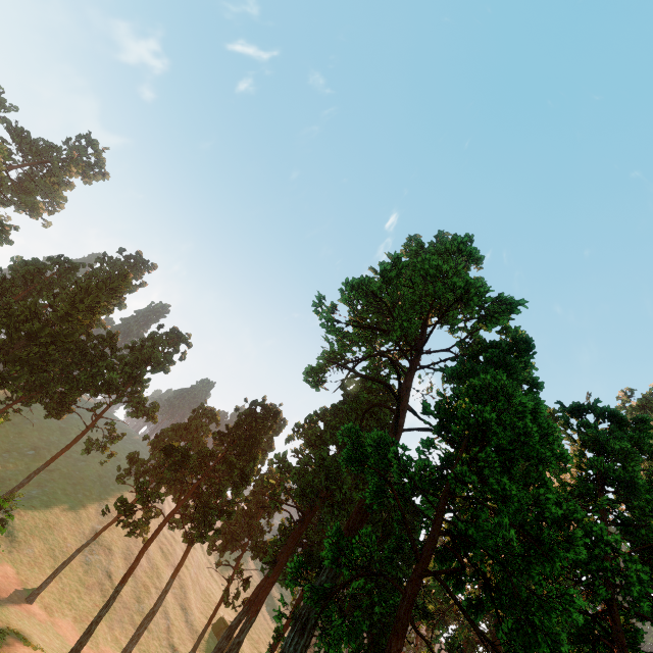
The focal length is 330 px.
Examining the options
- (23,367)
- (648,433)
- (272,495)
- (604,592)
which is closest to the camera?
(604,592)

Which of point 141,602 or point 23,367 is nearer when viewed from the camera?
point 23,367

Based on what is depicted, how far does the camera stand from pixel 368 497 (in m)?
17.2

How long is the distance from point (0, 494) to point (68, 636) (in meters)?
26.4

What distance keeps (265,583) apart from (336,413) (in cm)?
1624

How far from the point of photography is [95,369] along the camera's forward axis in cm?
3962

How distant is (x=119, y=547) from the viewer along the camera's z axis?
49.7 meters

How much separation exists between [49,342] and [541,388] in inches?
2053

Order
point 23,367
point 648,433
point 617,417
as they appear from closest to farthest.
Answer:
point 648,433, point 617,417, point 23,367

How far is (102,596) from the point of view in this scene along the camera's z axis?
39.8m

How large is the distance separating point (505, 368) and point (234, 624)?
1210 inches

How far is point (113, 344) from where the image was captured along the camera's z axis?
47031 mm

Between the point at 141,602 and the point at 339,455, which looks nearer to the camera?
the point at 339,455

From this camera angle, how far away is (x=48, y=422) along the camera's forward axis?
71875 millimetres

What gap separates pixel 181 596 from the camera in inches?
2040

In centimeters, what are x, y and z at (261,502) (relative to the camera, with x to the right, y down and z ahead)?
(-872, 2369, 4394)

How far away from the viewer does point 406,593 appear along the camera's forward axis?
1267cm

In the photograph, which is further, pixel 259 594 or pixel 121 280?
pixel 121 280

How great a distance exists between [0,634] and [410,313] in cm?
3624

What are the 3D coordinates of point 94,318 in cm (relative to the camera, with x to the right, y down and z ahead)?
(-3432, -113, 4828)

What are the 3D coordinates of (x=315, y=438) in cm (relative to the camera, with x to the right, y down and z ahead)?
(-120, 1247, 3644)

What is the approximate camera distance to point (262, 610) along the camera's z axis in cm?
7262

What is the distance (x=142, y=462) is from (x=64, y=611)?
1514 centimetres
